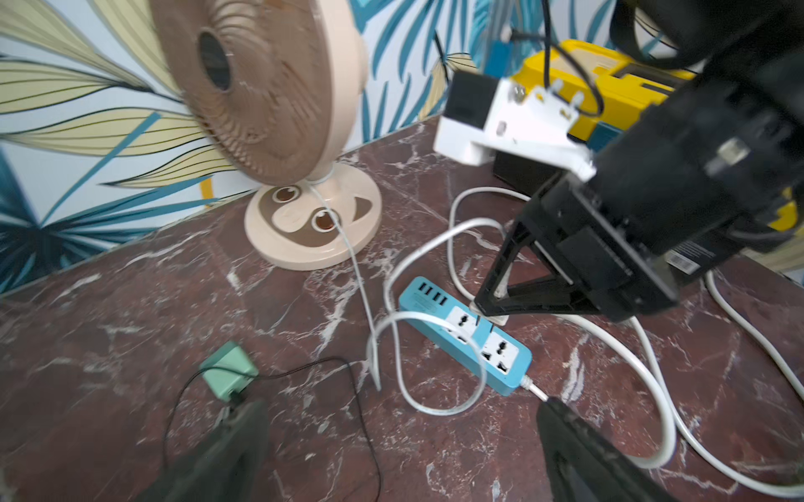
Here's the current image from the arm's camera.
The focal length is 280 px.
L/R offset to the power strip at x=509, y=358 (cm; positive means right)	11.9
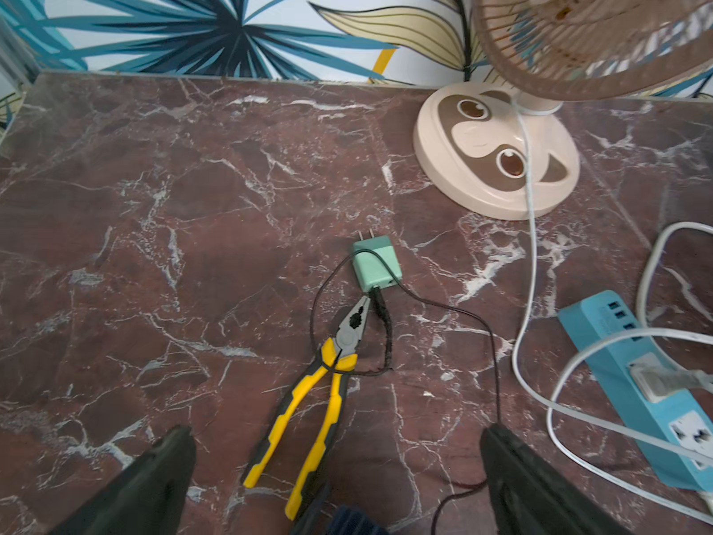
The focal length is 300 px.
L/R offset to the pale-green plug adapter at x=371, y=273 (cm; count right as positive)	3.4
